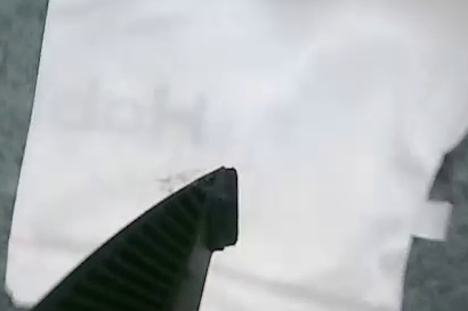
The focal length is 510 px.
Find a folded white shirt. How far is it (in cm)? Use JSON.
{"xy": [275, 44], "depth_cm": 18.5}
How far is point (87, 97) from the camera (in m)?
0.20
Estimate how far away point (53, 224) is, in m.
0.22
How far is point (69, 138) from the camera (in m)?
0.20
